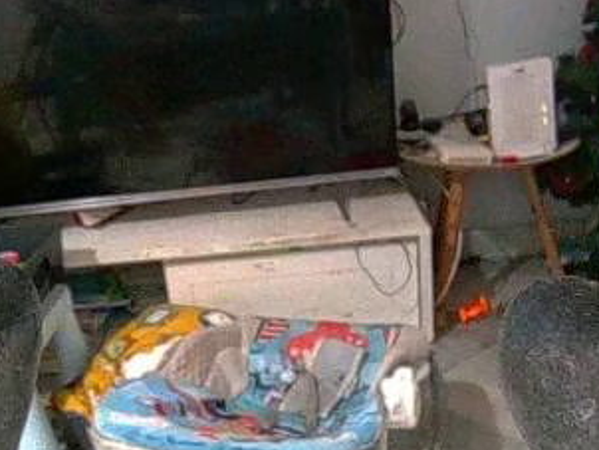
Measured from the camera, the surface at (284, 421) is 1.26 m away.
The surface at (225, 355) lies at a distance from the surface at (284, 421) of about 0.16 m.
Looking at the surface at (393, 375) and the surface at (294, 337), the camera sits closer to the surface at (393, 375).
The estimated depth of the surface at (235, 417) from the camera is 1.21 m.
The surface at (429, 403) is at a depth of 1.42 m.
